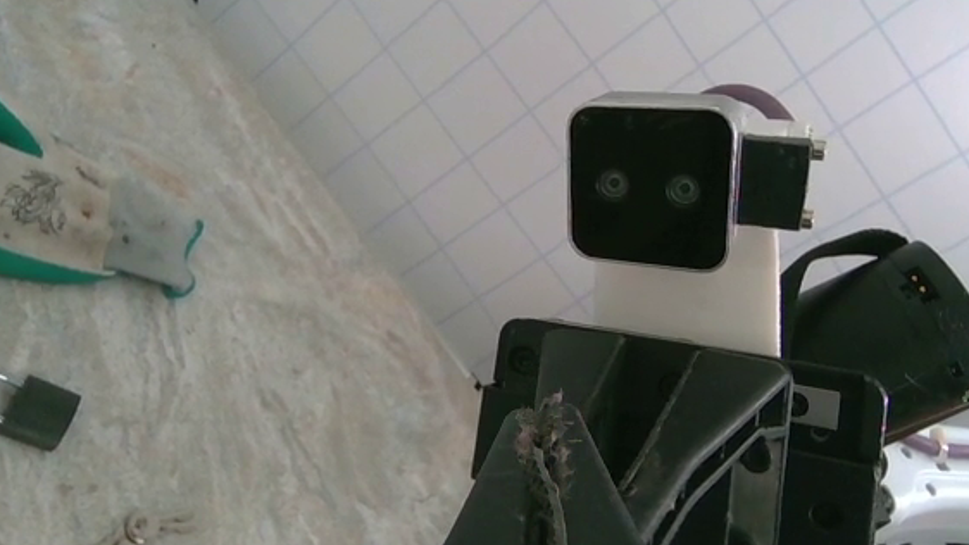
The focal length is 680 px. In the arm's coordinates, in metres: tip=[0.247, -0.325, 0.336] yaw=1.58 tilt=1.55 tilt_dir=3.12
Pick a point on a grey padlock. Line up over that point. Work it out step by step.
Grey padlock: at (25, 407)
Going straight down, the gripper lands: below the picture
Offset right in the picture ≈ -0.028 m
Offset up in the picture ≈ 0.181 m
Picture right, in the arm's axes = (cos(yaw), sin(yaw)) = (cos(1.58), sin(1.58)) = (-0.009, 1.000)
Picture up, in the arm's axes = (-sin(yaw), cos(yaw)) = (-1.000, -0.009)
Move = offset right × picture right + offset up × picture up = -0.028 × (-0.009, 1.000) + 0.181 × (-1.000, -0.009) = (-0.181, -0.030) m
New position = tip + move = (0.247, -0.325) + (-0.181, -0.030) = (0.066, -0.355) m
Distance to move = √((-0.181)² + (-0.030)²) = 0.183 m
Already lined up (within 0.02 m)? 0.183 ≥ 0.02, so no
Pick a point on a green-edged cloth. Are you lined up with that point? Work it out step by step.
Green-edged cloth: at (85, 218)
Going straight down, the gripper lands: below the picture
Offset right in the picture ≈ -0.077 m
Offset up in the picture ≈ 0.296 m
Picture right, in the arm's axes = (cos(yaw), sin(yaw)) = (cos(1.58), sin(1.58)) = (-0.009, 1.000)
Picture up, in the arm's axes = (-sin(yaw), cos(yaw)) = (-1.000, -0.009)
Move = offset right × picture right + offset up × picture up = -0.077 × (-0.009, 1.000) + 0.296 × (-1.000, -0.009) = (-0.295, -0.080) m
New position = tip + move = (0.247, -0.325) + (-0.295, -0.080) = (-0.048, -0.405) m
Distance to move = √((-0.295)² + (-0.080)²) = 0.306 m
Lined up (within 0.02 m)? 0.306 ≥ 0.02, so no
